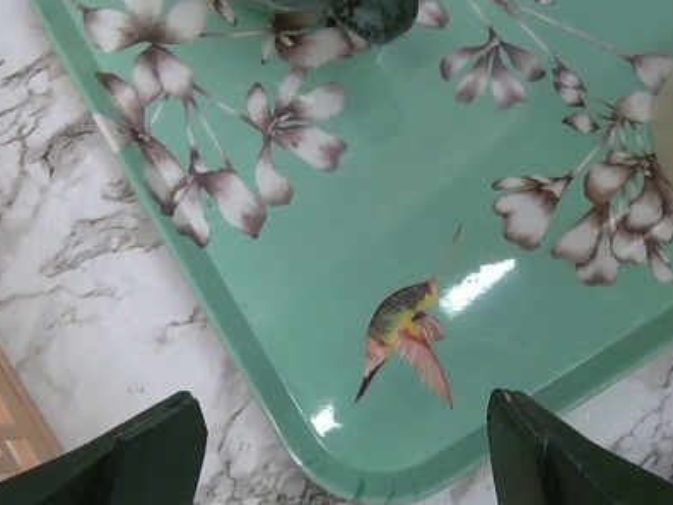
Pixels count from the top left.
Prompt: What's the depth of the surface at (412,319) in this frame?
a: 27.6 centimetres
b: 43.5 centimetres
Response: a

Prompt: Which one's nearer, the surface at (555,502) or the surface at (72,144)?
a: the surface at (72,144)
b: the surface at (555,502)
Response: b

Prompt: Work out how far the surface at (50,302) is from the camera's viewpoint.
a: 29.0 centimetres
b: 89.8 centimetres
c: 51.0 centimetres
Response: a

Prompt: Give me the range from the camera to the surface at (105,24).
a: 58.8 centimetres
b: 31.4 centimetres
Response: b

